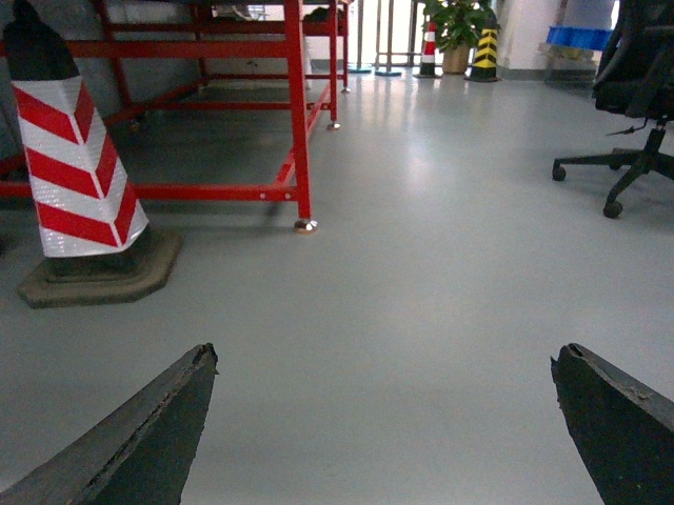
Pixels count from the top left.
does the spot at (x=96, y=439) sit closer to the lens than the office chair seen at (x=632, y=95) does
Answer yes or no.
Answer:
yes
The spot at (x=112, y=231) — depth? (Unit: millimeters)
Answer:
about 1054 mm
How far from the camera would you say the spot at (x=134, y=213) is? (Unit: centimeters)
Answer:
about 115.4 cm
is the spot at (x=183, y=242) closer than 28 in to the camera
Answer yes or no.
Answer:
no
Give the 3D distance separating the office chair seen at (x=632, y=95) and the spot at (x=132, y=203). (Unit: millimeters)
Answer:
about 1632 mm
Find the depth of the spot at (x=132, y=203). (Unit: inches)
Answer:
about 45.3 in
